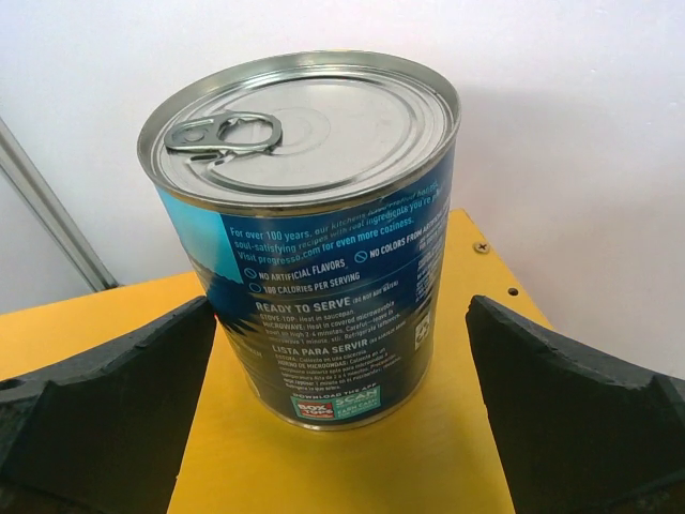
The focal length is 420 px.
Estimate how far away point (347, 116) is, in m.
0.11
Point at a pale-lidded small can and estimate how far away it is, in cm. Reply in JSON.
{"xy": [298, 168], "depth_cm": 9.5}
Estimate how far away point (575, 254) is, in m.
0.33
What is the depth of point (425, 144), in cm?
9.6
